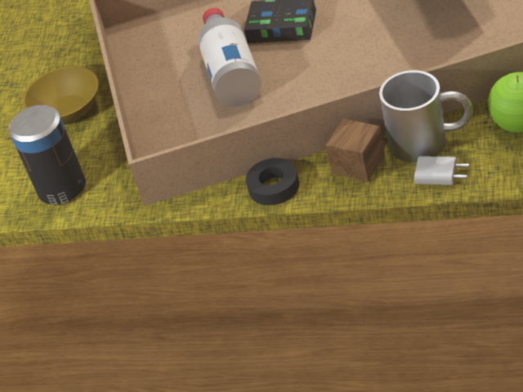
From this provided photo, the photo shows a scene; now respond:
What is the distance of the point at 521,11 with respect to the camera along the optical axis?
1.774 meters

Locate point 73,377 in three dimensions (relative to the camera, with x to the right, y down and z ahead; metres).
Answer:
(-0.367, 0.354, 2.542)

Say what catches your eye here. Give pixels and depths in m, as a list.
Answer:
- can (47,154): 1.624 m
- box (279,20): 1.824 m

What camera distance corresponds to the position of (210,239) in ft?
8.961

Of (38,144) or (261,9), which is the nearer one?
(38,144)

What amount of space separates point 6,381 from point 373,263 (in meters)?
0.762

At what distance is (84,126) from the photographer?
1792 mm

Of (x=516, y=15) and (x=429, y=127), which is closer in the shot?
(x=429, y=127)

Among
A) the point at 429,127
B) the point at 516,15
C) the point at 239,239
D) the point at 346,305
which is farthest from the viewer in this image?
the point at 239,239

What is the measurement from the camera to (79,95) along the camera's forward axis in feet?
6.016

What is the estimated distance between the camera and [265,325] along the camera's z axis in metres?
2.538

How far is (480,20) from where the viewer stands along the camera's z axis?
5.833ft

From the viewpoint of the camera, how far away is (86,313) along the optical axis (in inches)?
104.51

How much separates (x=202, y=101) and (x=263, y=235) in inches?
37.89

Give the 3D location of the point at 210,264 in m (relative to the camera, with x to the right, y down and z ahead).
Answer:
(-0.105, 0.140, 2.682)

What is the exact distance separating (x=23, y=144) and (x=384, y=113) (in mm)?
447

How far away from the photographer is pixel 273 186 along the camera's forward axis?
63.29 inches

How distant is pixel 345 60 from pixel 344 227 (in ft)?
3.086
